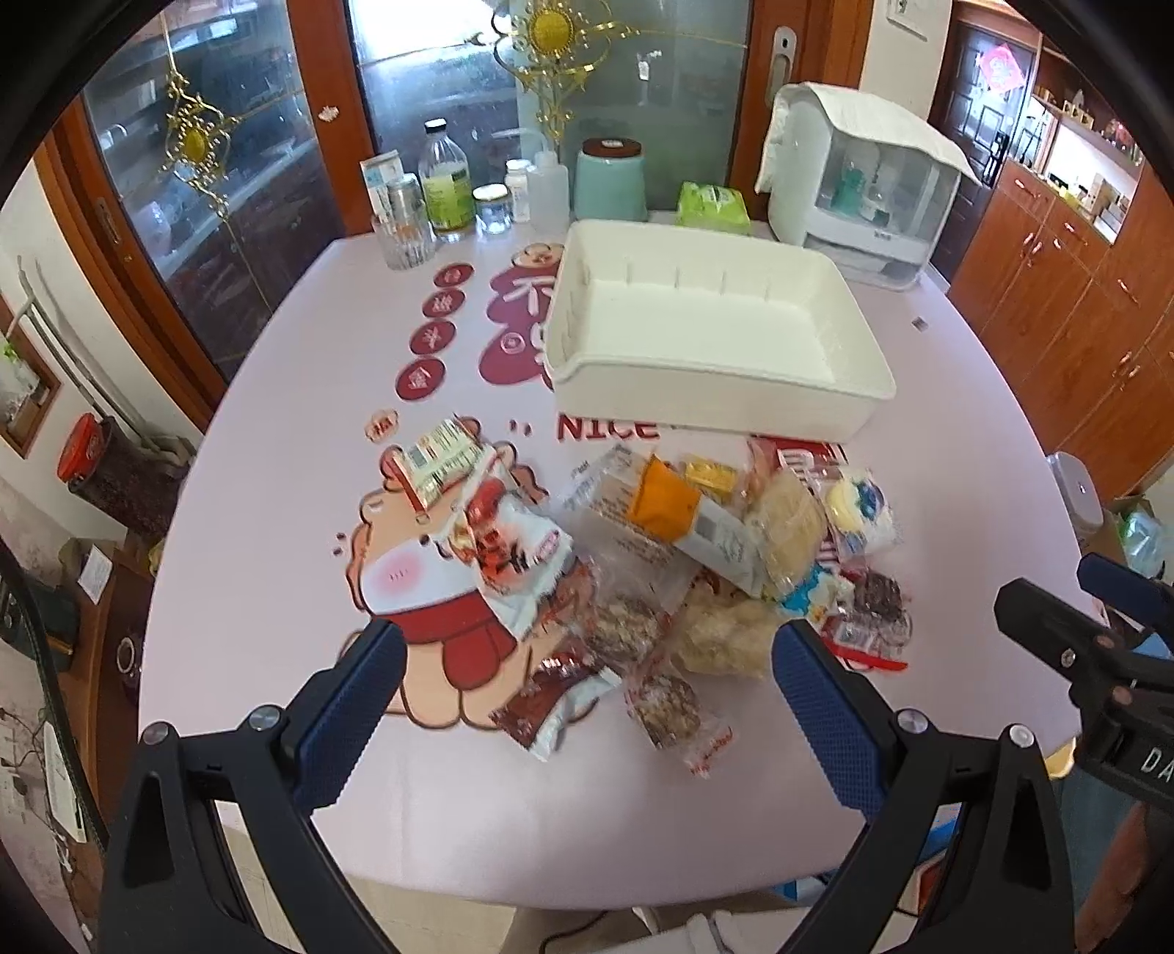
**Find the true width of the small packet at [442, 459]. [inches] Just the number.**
3.0

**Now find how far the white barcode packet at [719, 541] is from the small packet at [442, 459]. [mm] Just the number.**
235

